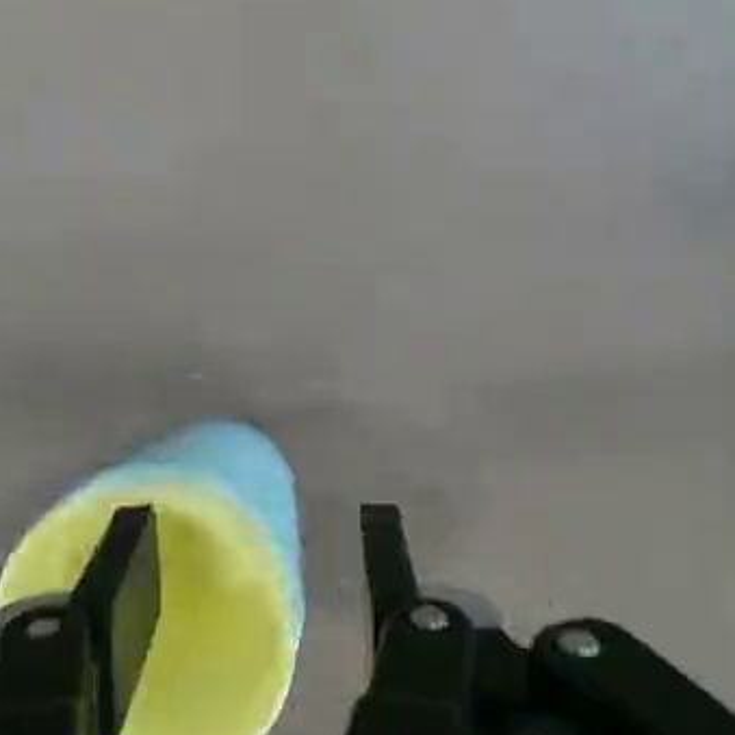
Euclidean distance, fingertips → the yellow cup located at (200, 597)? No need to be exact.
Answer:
About 5cm
